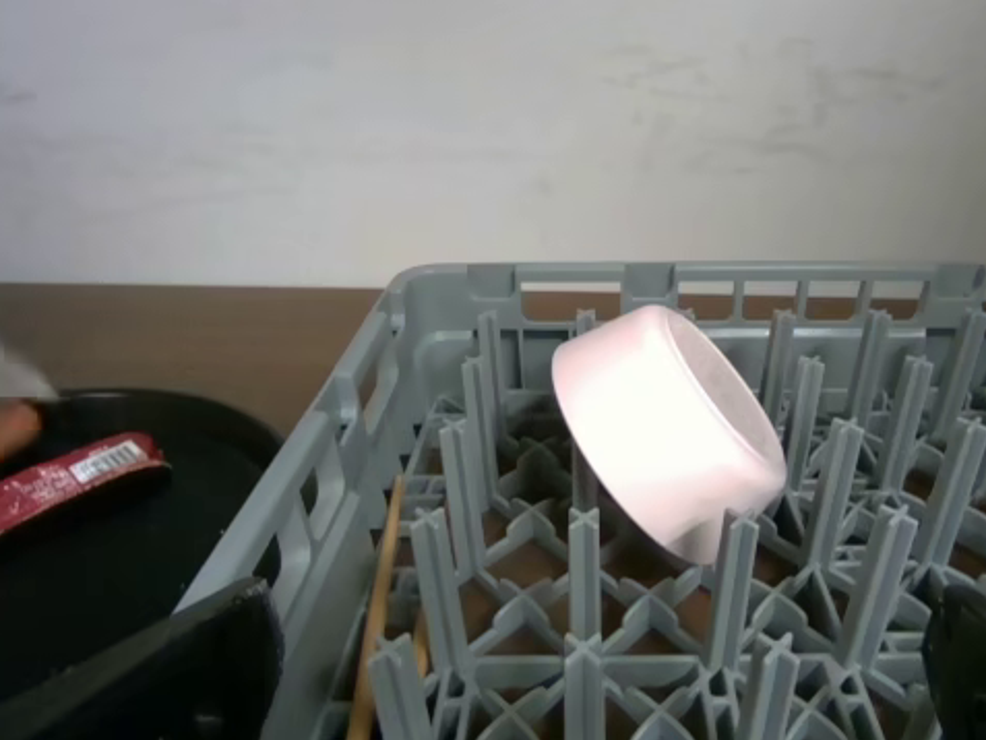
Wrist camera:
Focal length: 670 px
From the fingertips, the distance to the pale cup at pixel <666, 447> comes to 17 cm.
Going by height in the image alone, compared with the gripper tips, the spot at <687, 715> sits lower.
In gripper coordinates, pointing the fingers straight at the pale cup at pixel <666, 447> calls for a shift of 3 cm to the right and 6 cm down.
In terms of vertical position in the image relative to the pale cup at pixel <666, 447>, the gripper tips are further down.
